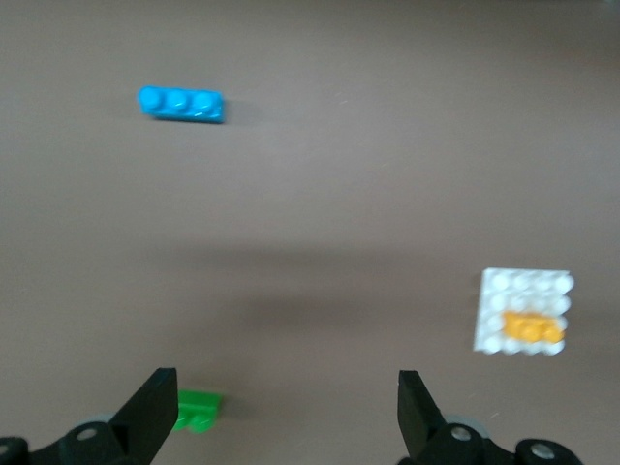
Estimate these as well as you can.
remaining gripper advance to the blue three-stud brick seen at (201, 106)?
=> Around 0.312 m
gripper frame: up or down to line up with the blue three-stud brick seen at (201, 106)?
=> Up
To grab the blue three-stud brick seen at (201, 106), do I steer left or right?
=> Left
